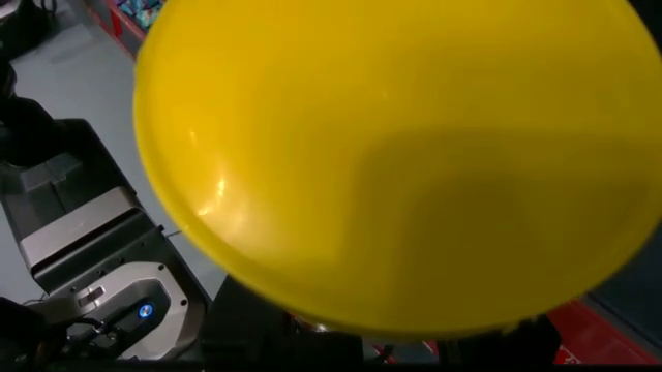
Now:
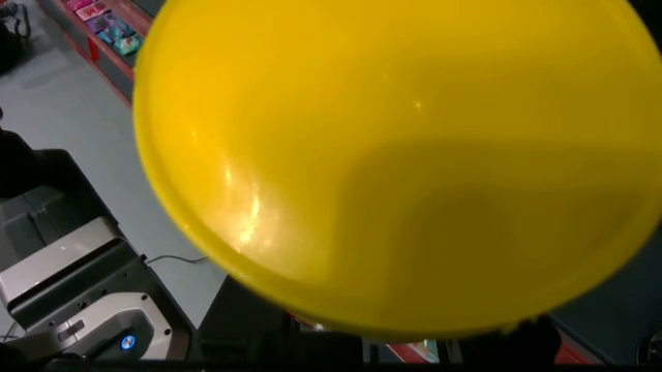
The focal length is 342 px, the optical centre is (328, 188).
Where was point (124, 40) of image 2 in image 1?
[145, 12]
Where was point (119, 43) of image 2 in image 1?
[140, 15]
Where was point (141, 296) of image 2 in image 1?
[158, 266]
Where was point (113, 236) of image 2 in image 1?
[131, 205]
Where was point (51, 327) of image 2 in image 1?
[72, 292]
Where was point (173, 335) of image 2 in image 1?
[189, 306]
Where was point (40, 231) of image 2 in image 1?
[61, 199]
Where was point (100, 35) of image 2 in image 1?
[122, 7]
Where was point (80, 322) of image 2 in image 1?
[99, 289]
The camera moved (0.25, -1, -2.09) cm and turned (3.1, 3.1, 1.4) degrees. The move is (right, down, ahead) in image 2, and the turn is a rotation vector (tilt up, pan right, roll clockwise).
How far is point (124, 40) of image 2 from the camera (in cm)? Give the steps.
In image 1: (145, 12)
Lens distortion: small
Without the rotation = (145, 12) rotated by (-3.1, -3.1, -1.4) degrees = (122, 34)
Disparity in y = 34 - 40 = -6 px, too small to triangulate
Depth ≈ 123.4 cm
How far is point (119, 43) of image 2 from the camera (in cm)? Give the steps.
In image 1: (140, 15)
Lens distortion: small
Without the rotation = (140, 15) rotated by (-3.1, -3.1, -1.4) degrees = (116, 37)
Disparity in y = 37 - 43 = -6 px, too small to triangulate
Depth ≈ 123.0 cm
